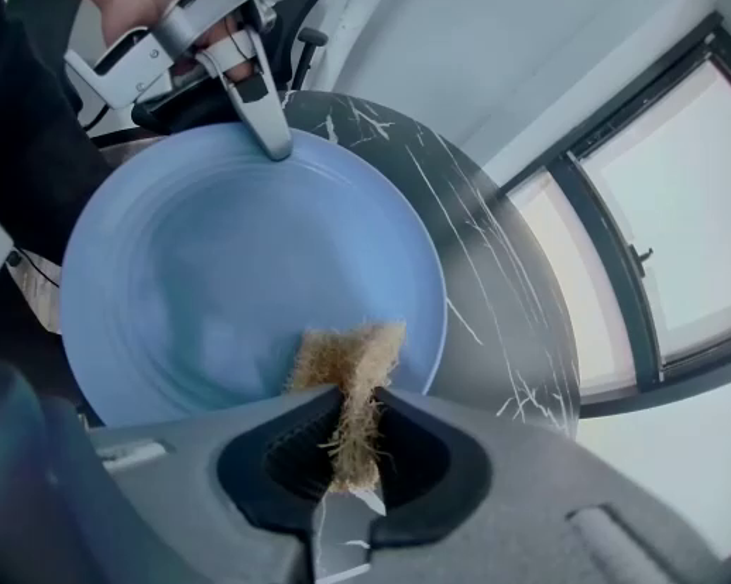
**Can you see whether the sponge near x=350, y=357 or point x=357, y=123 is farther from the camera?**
point x=357, y=123

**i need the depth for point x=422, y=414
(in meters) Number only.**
0.077

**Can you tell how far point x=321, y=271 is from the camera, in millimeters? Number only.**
157

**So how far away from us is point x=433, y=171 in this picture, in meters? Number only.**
0.322

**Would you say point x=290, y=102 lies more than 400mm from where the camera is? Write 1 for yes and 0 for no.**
0

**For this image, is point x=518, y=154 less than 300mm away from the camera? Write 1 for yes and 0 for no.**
0

